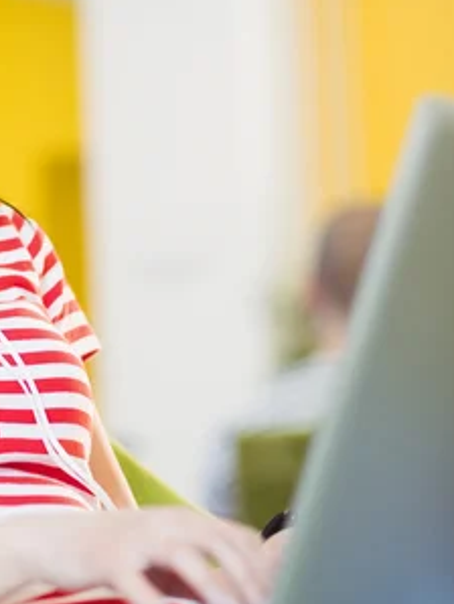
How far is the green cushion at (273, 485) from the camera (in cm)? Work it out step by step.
Endpoints: (262, 430), (262, 529)
Physical span ≈ 15.0 cm
Apparent span = 529 - 430 = 99 px
Focal length ≈ 1760 px
Distance from the camera = focal length × physical span / apparent span = 1760 × 15.0 / 99 = 266.7 cm
